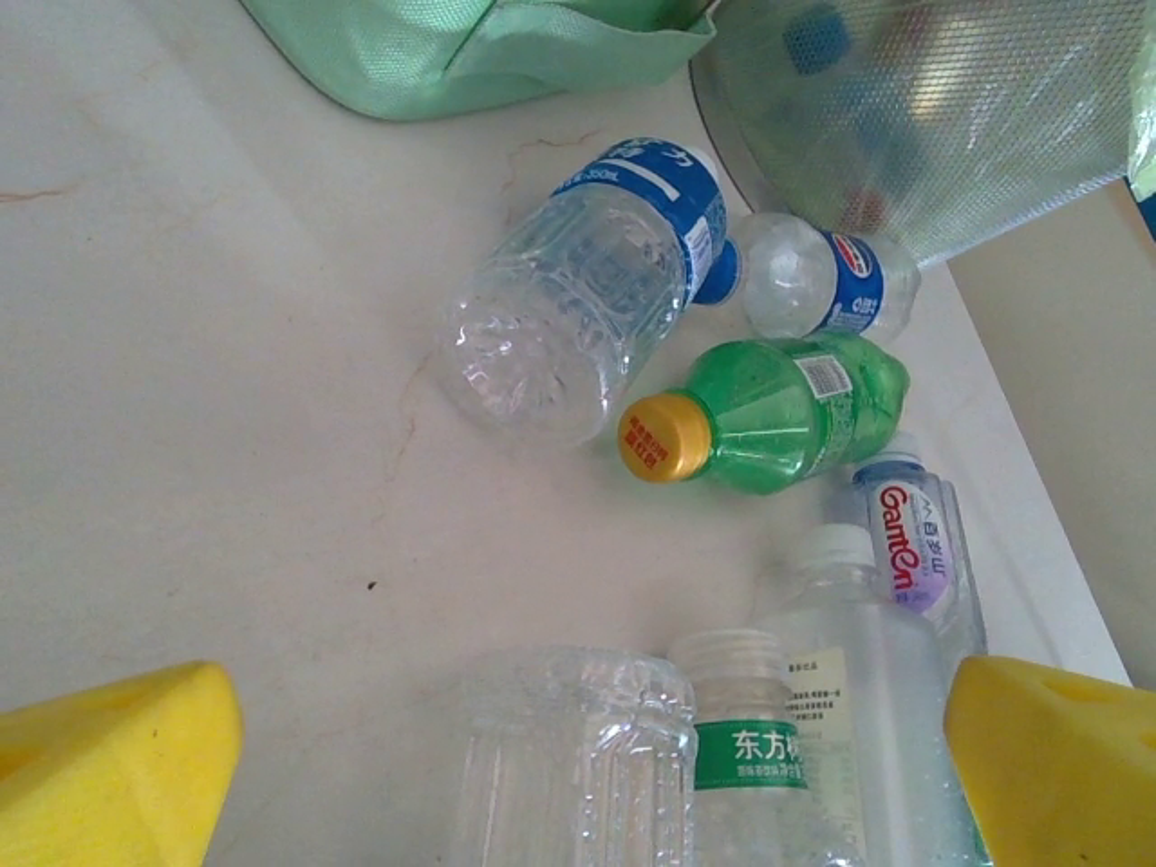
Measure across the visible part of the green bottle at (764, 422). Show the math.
True span ≈ 5.8 cm
Opposite edges: (758, 339), (769, 492)
Span in the image = √((769 − 758)² + (492 − 339)²) = 153 px
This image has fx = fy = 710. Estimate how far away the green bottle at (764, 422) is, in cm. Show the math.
Depth = focal length × true span ÷ span in the image = 710 × 5.8 ÷ 153 = 26.9 cm
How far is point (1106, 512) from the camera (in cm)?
59.4
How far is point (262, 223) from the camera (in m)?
0.211
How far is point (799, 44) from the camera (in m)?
0.363
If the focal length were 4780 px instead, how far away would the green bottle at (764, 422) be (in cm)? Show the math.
Depth = focal length × true span ÷ span in the image = 4780 × 5.8 ÷ 153 = 181.2 cm
